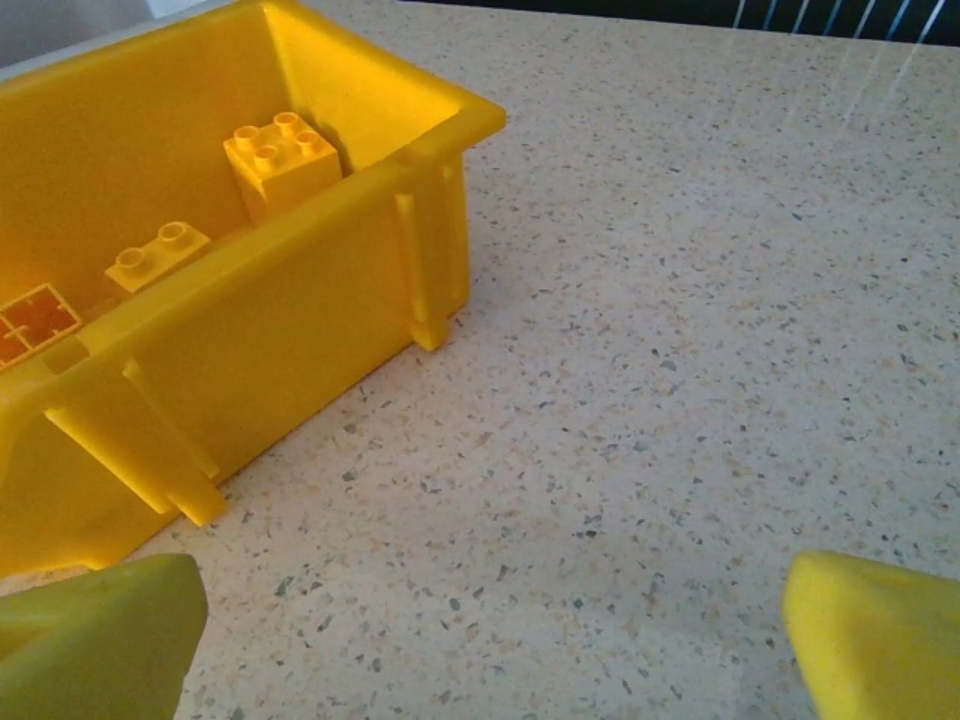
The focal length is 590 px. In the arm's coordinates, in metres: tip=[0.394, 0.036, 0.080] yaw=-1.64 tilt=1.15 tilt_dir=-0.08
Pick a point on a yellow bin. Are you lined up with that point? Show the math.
Yellow bin: pixel (147, 383)
Where the gripper would land, going straight down: (489, 678)
Offset right in the image ≈ -0.072 m
Offset up in the image ≈ 0.043 m
Image right, in the arm's axes = (cos(yaw), sin(yaw)) = (cos(-1.64), sin(-1.64)) = (-0.069, -0.998)
Image up, in the arm's axes = (-sin(yaw), cos(yaw)) = (0.998, -0.069)
Move = offset right × image right + offset up × image up = -0.072 × (-0.069, -0.998) + 0.043 × (0.998, -0.069) = (0.048, 0.069) m
New position = tip + move = (0.394, 0.036) + (0.048, 0.069) = (0.442, 0.105) m
Distance to move = √(0.048² + 0.069²) = 0.084 m
Lined up (within 0.02 m)? 0.084 ≥ 0.02, so no
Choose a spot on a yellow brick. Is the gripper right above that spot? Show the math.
Yellow brick: pixel (281, 161)
Where the gripper would land, going straight down: (489, 678)
Offset right in the image ≈ -0.073 m
Offset up in the image ≈ 0.158 m
Image right, in the arm's axes = (cos(yaw), sin(yaw)) = (cos(-1.64), sin(-1.64)) = (-0.069, -0.998)
Image up, in the arm's axes = (-sin(yaw), cos(yaw)) = (0.998, -0.069)
Move = offset right × image right + offset up × image up = -0.073 × (-0.069, -0.998) + 0.158 × (0.998, -0.069) = (0.163, 0.062) m
New position = tip + move = (0.394, 0.036) + (0.163, 0.062) = (0.557, 0.098) m
Distance to move = √(0.163² + 0.062²) = 0.174 m
Lined up (within 0.02 m)? 0.174 ≥ 0.02, so no
